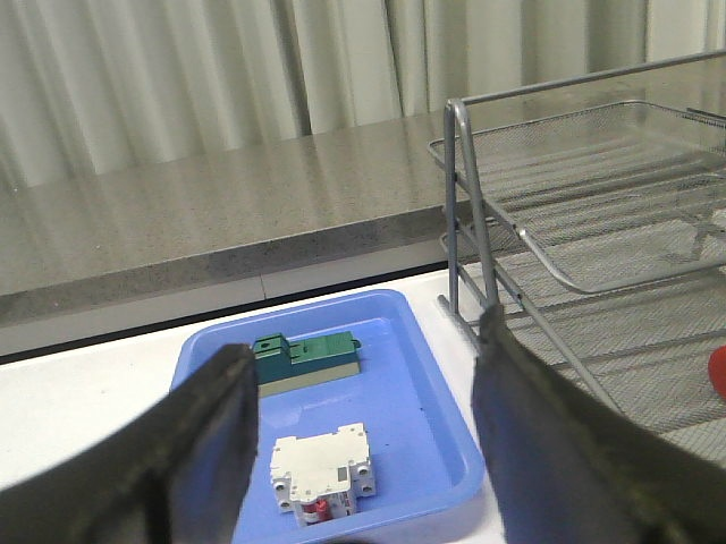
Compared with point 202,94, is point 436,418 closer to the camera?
yes
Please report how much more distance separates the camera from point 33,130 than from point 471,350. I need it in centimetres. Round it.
about 63 cm
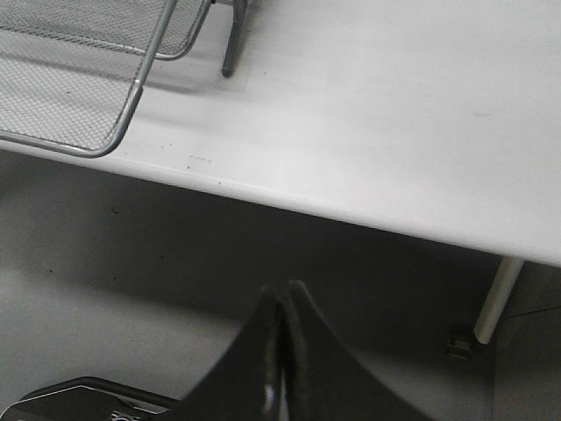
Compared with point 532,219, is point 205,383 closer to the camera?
yes
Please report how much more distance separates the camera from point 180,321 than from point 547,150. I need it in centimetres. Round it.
about 71 cm
